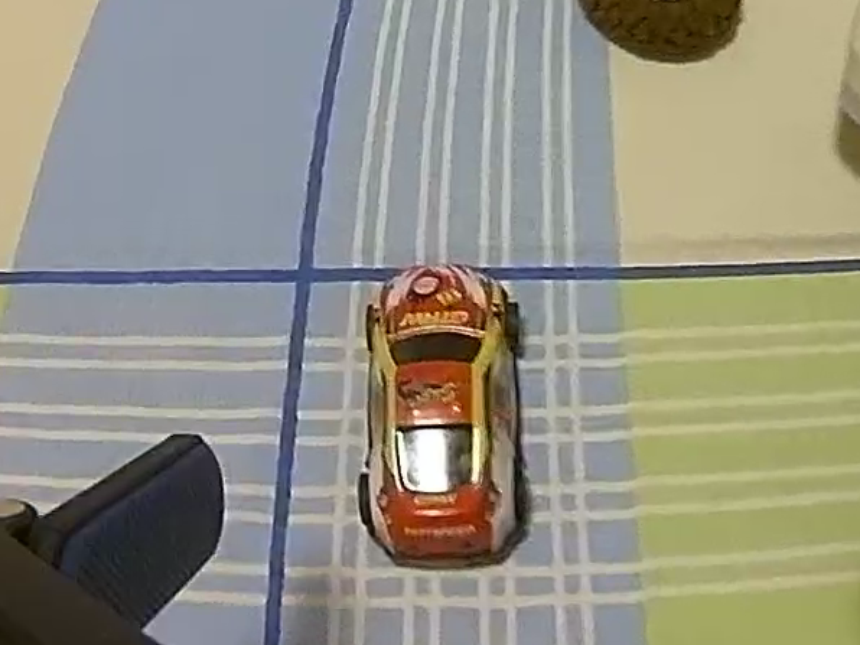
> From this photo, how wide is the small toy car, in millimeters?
I'd put it at 29 millimeters.
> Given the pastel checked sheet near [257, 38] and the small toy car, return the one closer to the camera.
I'd say the small toy car.
